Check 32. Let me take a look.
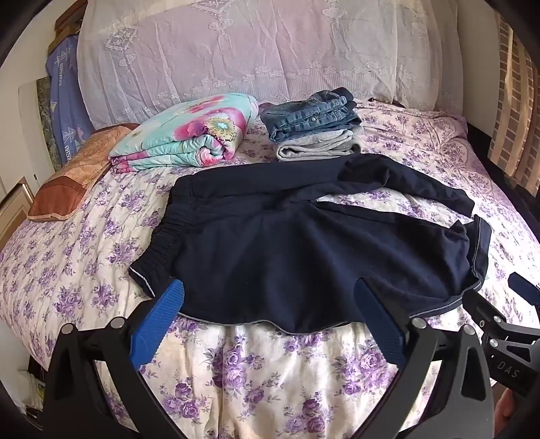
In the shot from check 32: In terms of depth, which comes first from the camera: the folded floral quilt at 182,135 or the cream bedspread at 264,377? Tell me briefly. Going with the cream bedspread.
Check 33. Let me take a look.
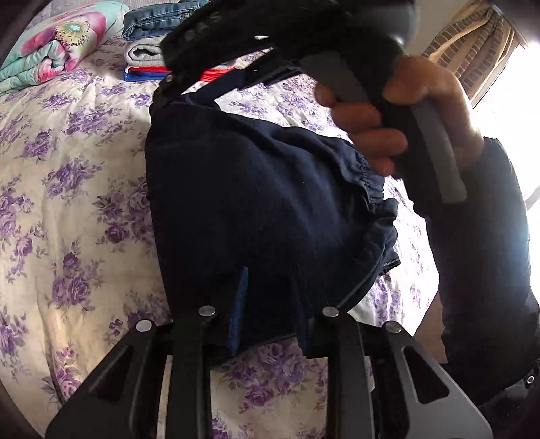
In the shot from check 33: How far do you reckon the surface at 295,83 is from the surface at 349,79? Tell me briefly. Best guess: 559 millimeters.
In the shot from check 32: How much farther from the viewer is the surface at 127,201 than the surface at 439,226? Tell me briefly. 152 millimeters more distance.
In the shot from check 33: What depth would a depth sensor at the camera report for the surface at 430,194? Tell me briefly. About 89 millimeters.
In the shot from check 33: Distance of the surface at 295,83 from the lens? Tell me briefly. Roughly 522 millimeters from the viewpoint.
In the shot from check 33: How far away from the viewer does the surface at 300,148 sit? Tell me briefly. About 185 millimeters.
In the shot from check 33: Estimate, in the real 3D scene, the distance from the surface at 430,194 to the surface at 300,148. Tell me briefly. Around 125 millimeters, point to point.
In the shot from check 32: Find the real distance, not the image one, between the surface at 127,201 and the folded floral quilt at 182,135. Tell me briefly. I get 217 millimeters.
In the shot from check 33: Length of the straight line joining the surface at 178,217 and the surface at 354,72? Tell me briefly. About 131 millimeters.
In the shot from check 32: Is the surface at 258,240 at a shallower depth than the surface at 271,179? Yes
